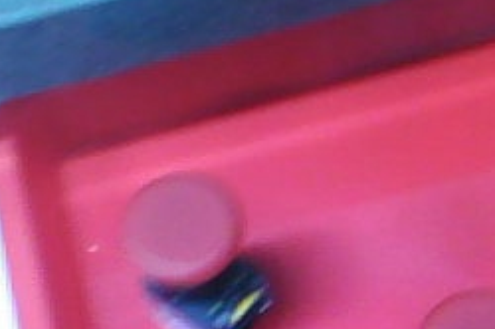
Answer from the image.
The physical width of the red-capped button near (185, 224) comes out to 3.5cm.
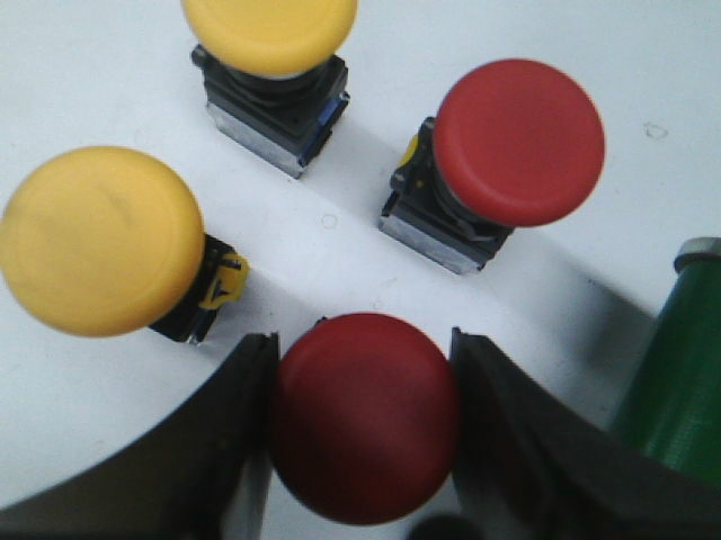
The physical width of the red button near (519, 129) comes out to 3.8cm.
